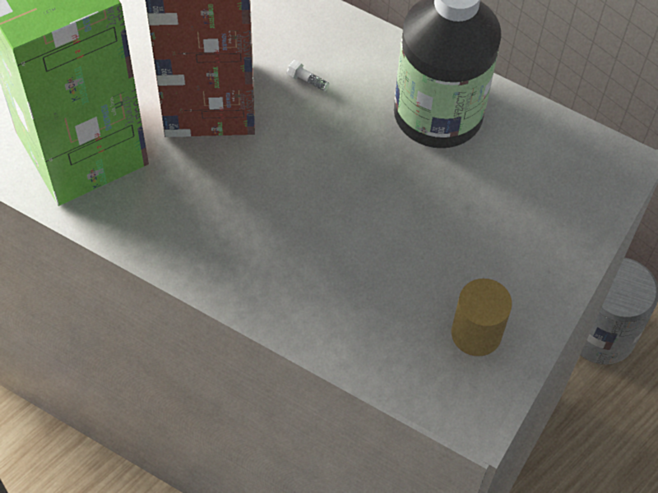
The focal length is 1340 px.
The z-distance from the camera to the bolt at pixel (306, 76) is 1015 mm.
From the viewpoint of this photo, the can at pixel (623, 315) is 1329 mm away.
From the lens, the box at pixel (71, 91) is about 867 mm away.
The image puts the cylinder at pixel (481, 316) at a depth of 876 mm.
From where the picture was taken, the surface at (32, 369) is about 1278 mm away.
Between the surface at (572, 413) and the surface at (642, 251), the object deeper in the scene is the surface at (642, 251).
